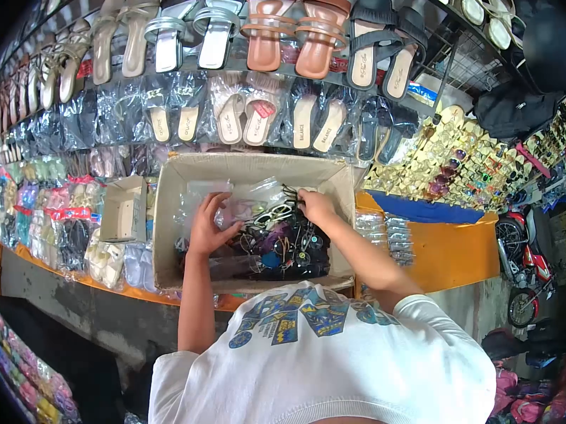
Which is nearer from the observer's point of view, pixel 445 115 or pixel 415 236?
pixel 445 115

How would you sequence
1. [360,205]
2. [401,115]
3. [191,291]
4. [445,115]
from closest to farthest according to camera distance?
[191,291] → [401,115] → [445,115] → [360,205]

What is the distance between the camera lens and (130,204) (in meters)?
0.669

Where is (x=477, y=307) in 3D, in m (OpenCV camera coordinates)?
(2.138, 1.052, 1.493)

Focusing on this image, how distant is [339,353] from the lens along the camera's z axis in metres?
0.183

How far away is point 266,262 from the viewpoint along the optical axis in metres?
0.662

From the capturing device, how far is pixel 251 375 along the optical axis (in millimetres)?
177

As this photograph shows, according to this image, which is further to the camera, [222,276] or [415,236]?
[415,236]

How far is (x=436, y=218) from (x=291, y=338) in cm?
115.4

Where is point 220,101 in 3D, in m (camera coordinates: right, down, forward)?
(-0.152, -0.266, 0.459)

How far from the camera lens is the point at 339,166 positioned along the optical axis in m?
0.596

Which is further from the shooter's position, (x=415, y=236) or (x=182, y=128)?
(x=415, y=236)

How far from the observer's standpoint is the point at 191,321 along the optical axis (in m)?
0.392

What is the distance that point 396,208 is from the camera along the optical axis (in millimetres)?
971

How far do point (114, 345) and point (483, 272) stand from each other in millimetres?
2912

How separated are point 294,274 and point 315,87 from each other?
0.528 m

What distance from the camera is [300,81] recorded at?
457 mm

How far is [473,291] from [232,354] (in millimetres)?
2576

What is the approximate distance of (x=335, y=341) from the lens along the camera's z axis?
0.666 feet

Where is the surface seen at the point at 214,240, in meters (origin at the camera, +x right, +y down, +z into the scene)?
(-0.155, 0.064, 0.474)

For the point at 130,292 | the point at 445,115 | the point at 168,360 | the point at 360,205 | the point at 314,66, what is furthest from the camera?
the point at 360,205

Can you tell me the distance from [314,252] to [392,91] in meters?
0.516

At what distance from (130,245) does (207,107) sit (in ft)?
1.952
